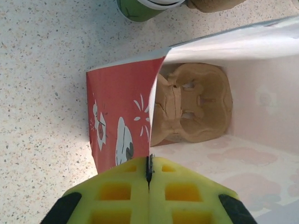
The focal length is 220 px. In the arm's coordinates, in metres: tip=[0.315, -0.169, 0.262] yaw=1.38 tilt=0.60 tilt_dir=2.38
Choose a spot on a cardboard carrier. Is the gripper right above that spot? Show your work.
Cardboard carrier: at (191, 104)
Going straight down, the gripper lands at: (124, 146)
Offset right in the image ≈ 0.159 m
Offset up in the image ≈ 0.017 m
Image right, in the arm's axes = (cos(yaw), sin(yaw)) = (cos(1.38), sin(1.38)) = (0.190, 0.982)
Image up, in the arm's axes = (-sin(yaw), cos(yaw)) = (-0.982, 0.190)
Move = offset right × image right + offset up × image up = 0.159 × (0.190, 0.982) + 0.017 × (-0.982, 0.190) = (0.014, 0.159) m
New position = tip + move = (0.315, -0.169) + (0.014, 0.159) = (0.329, -0.010) m
Length of the move = √(0.014² + 0.159²) = 0.160 m
Lined up (within 0.02 m)? 0.160 ≥ 0.02, so no
